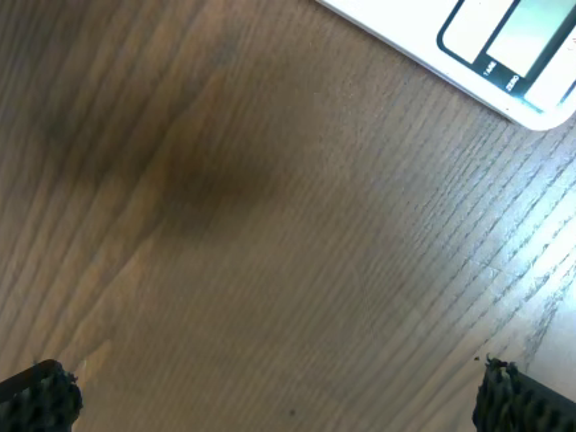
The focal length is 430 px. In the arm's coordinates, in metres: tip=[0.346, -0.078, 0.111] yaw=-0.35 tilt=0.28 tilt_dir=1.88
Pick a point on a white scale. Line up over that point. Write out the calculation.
White scale: at (525, 52)
Spot straight below the gripper: (321, 251)
Offset right in the image ≈ 0.075 m
Offset up in the image ≈ 0.088 m
Image right, in the arm's axes = (cos(yaw), sin(yaw)) = (cos(-0.35), sin(-0.35)) = (0.939, -0.343)
Image up, in the arm's axes = (-sin(yaw), cos(yaw)) = (0.343, 0.939)
Move = offset right × image right + offset up × image up = 0.075 × (0.939, -0.343) + 0.088 × (0.343, 0.939) = (0.101, 0.057) m
Goal = tip + move = (0.346, -0.078) + (0.101, 0.057) = (0.447, -0.021) m
Length of the move = √(0.101² + 0.057²) = 0.116 m
Lined up to begin with (within 0.02 m)? 0.116 ≥ 0.02, so no
